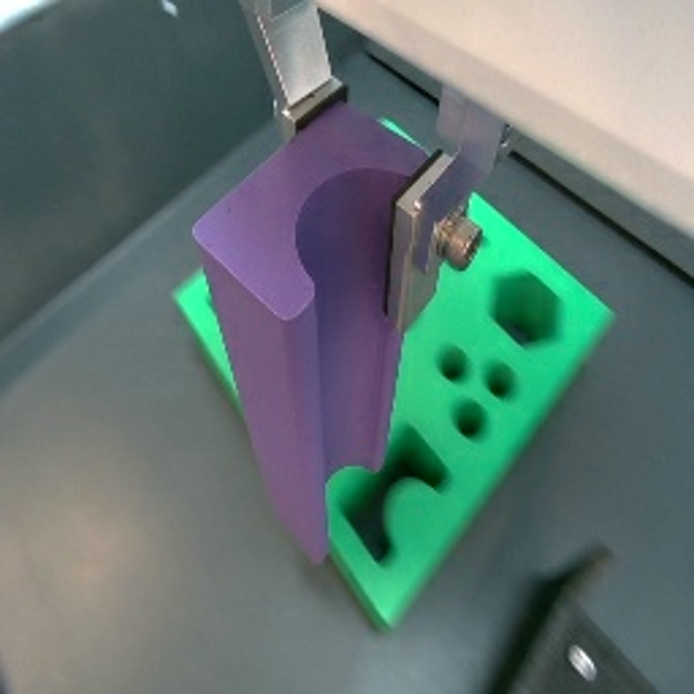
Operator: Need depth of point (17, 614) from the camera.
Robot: around 0.28 m
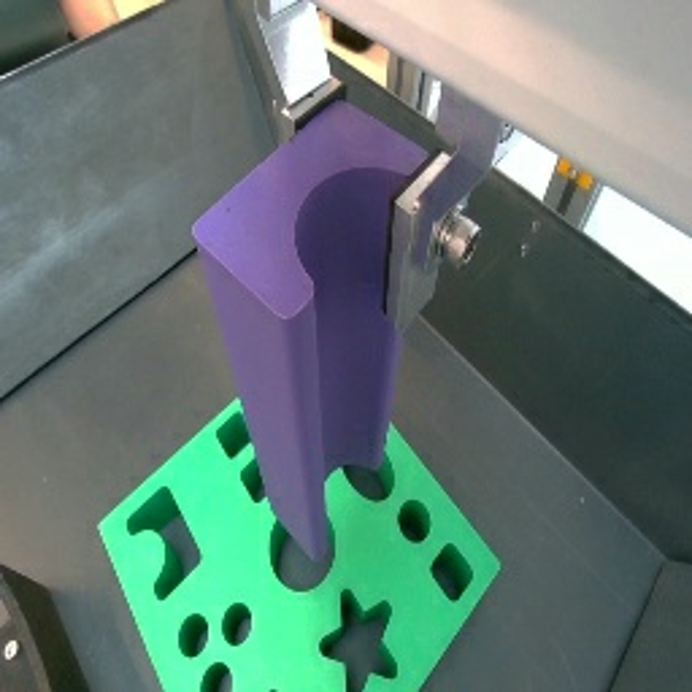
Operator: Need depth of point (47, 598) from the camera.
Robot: around 0.35 m
